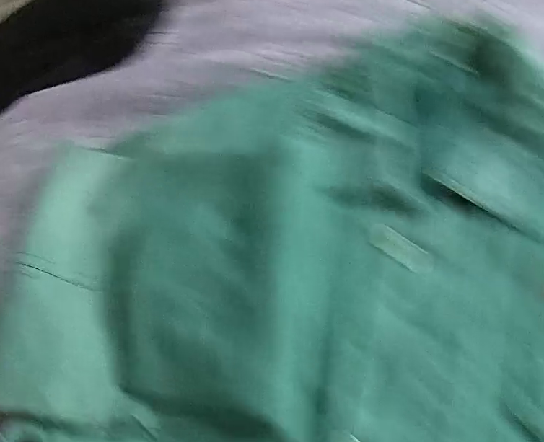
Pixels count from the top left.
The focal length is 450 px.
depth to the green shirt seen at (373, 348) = 8 in.
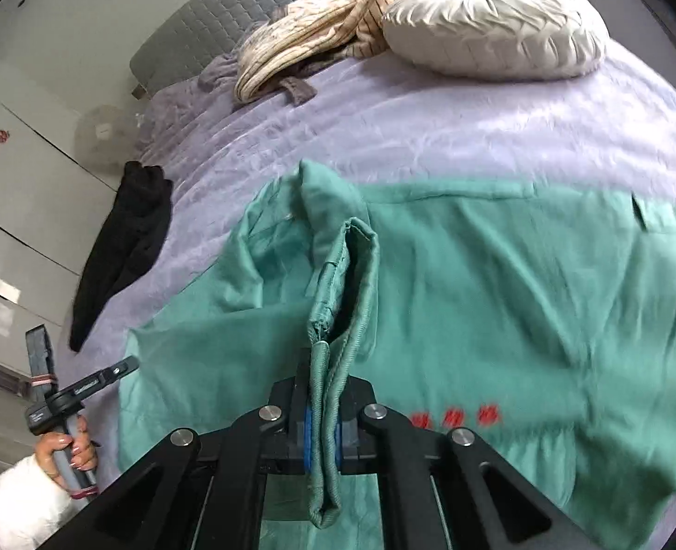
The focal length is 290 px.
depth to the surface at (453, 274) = 7 in.
